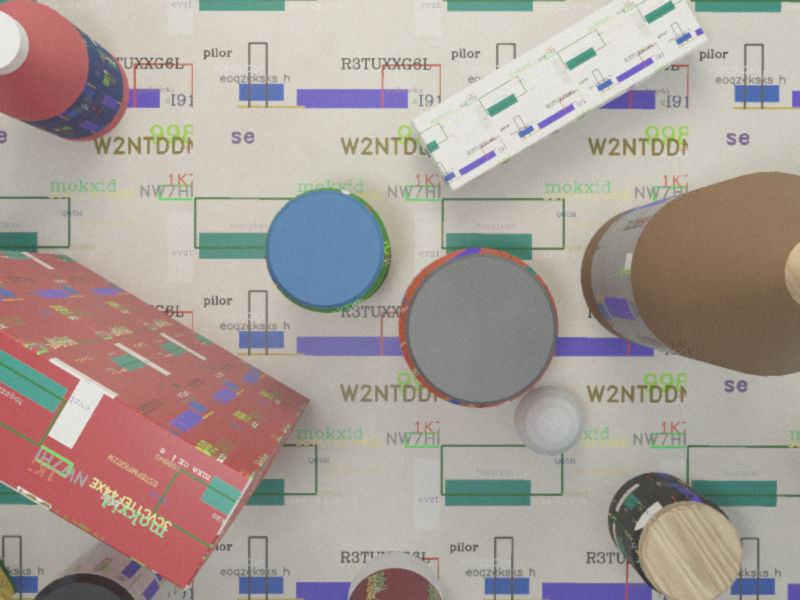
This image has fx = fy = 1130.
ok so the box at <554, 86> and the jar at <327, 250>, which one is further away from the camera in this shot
the box

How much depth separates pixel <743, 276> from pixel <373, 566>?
around 25.1 cm

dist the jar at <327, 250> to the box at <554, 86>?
around 19.2 cm

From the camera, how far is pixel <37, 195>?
around 71.5 cm

